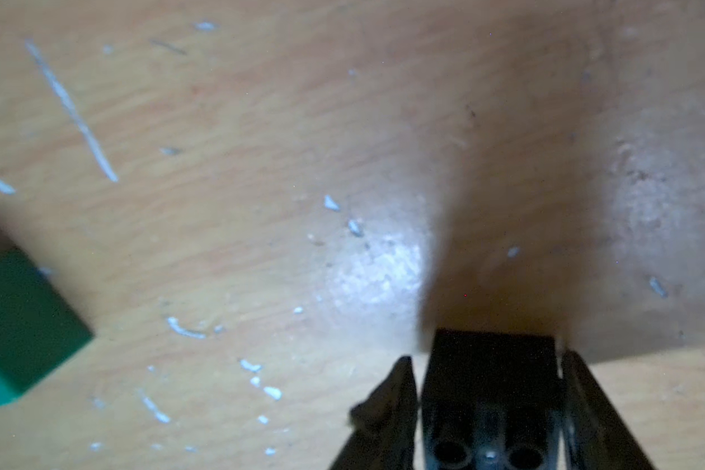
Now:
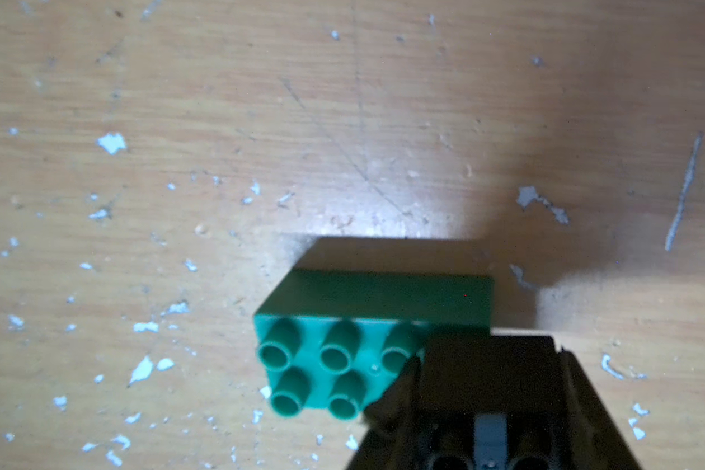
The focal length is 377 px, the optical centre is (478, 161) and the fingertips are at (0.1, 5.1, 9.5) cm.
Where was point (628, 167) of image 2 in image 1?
[4, 107]
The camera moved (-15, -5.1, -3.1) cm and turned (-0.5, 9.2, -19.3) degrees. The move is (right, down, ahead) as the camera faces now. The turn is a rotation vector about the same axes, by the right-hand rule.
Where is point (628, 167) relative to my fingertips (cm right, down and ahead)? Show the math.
In image 1: (4, 107)
Lens distortion: small
Corrected for the turn = (4, 107) rotated by (0.5, -9.2, 19.3) degrees = (-132, -117)
Parallax in x = -132 - 628 = -760 px
Pixels from centre = -132 - 478 = -610 px
Depth = (focal length · move right - pixels from centre · move ahead) / parallax = (377 · (-15) - (-610) · (-3.1)) / (-760) = (-5655 - 1891) / (-760) = -7546 / (-760) = 9.9 cm
Right of the camera = (x - centre x) · depth / focal length = (628 - 478) · 9.9 / 377 = 3.9 cm
Down from the camera = (y - centre y) · depth / focal length = (167 - 161) · 9.9 / 377 = 0.2 cm
Offset = (right, down, depth) - fingertips = (3.9, 0.2, 9.9) - (0.1, 5.1, 9.5) = (3.8, -4.9, 0.4) cm
Would closing now pinch that exact spot? no
